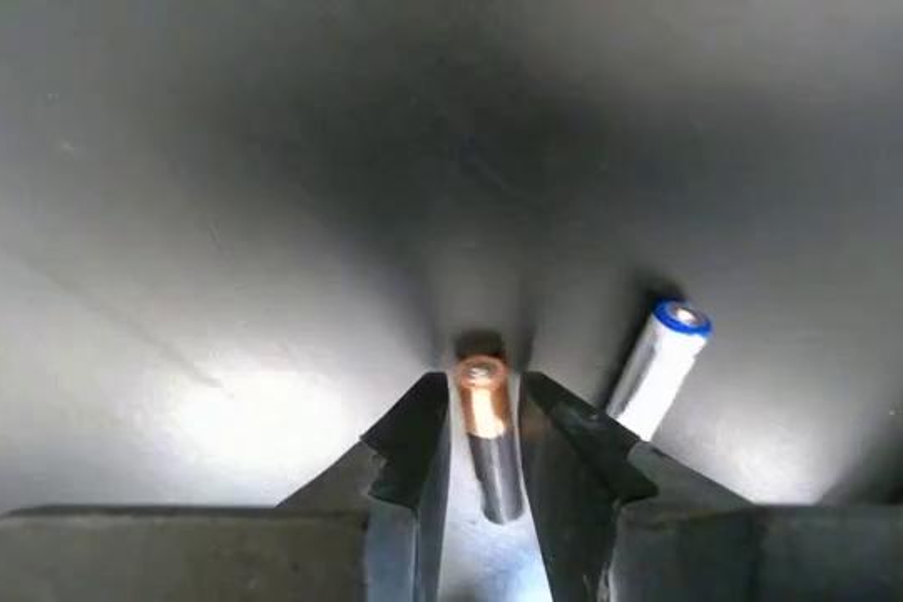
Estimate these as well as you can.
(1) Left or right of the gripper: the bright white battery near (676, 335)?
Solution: Pretty sure it's right.
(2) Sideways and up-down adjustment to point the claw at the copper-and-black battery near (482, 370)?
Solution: Needs 1 mm to the right and 7 mm up to point at the copper-and-black battery near (482, 370).
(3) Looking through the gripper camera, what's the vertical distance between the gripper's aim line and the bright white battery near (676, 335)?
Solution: The bright white battery near (676, 335) is 18 mm up.
